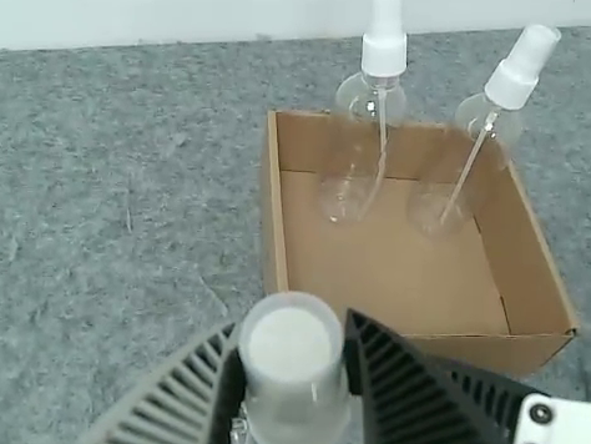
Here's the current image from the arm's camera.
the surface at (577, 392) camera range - 30.7 centimeters
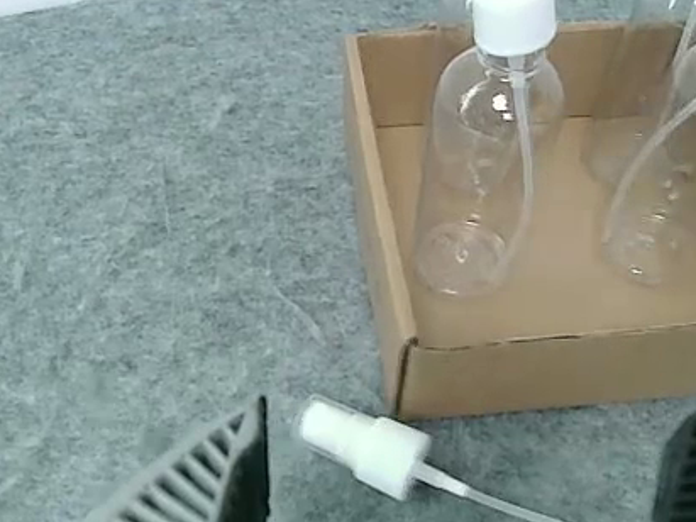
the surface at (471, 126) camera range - 24.0 centimeters
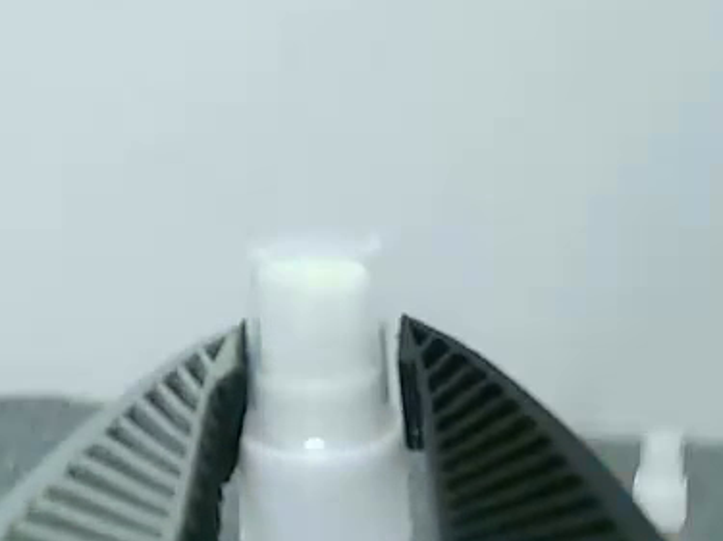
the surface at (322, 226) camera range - 53.8 centimeters
